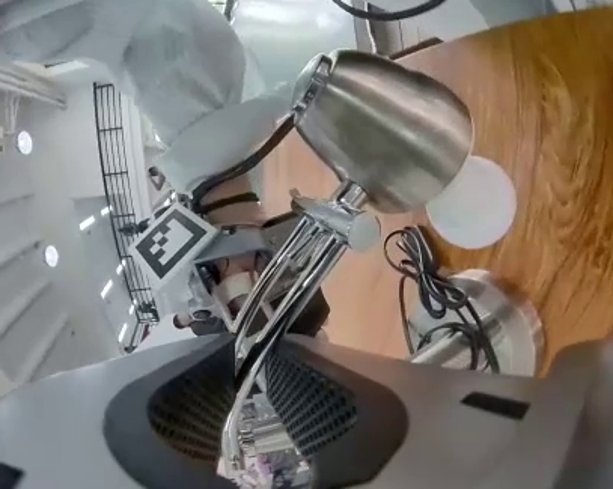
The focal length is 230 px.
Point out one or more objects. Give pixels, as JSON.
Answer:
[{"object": "shade", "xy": [384, 127]}]

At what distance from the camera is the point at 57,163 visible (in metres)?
3.823

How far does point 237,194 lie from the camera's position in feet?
0.675

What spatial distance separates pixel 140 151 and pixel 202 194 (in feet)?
23.571

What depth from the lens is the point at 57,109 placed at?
3233mm

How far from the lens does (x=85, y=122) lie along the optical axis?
3872mm

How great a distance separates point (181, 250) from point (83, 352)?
9.660 meters

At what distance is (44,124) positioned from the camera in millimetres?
3093

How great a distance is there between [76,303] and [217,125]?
353.70 inches

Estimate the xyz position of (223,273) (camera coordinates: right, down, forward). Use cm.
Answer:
(-6.3, 2.3, 16.8)

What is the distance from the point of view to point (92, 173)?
4.534 metres

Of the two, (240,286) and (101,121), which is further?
(101,121)

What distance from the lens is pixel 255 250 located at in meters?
0.166

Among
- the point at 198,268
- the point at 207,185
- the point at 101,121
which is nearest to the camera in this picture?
the point at 198,268

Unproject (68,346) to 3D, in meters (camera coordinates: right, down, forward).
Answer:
(-7.237, 3.633, 4.489)

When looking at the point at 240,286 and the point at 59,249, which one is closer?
the point at 240,286

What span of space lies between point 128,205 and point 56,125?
3.385 m

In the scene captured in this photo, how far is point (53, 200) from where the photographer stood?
3996 mm
